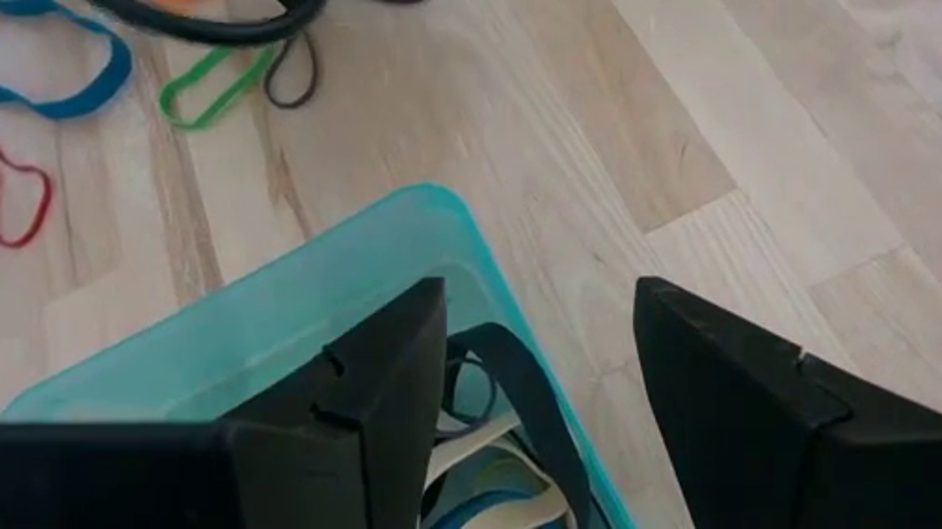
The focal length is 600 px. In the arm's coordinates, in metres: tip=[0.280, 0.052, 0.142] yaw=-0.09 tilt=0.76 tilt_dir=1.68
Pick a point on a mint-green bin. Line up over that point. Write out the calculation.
Mint-green bin: at (188, 367)
Where the gripper would land: (574, 377)
Offset right in the picture ≈ -0.173 m
Offset up in the picture ≈ 0.006 m
Picture right, in the arm's axes = (cos(yaw), sin(yaw)) = (cos(-0.09), sin(-0.09)) = (0.996, -0.090)
Picture up, in the arm's axes = (-sin(yaw), cos(yaw)) = (0.090, 0.996)
Move = offset right · picture right + offset up · picture up = -0.173 · (0.996, -0.090) + 0.006 · (0.090, 0.996) = (-0.172, 0.022) m
Goal = tip + move = (0.280, 0.052) + (-0.172, 0.022) = (0.108, 0.074) m
Length of the move = √((-0.172)² + 0.022²) = 0.173 m
Lined up before the move (within 0.02 m)? 0.173 ≥ 0.02, so no
